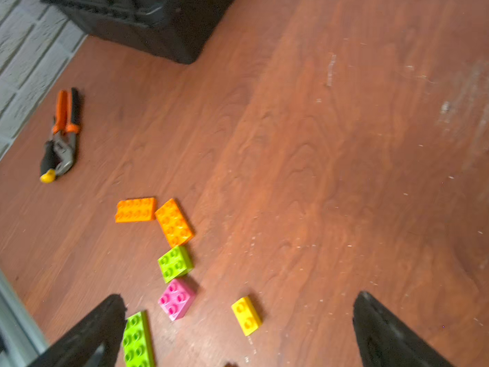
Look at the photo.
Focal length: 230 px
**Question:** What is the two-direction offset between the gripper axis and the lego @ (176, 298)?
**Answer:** Aligning the claw with the lego @ (176, 298) in the gripper's own frame takes 7.9 centimetres to the left and 16.8 centimetres down.

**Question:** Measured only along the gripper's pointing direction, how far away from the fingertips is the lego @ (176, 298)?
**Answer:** 13.0 centimetres more.

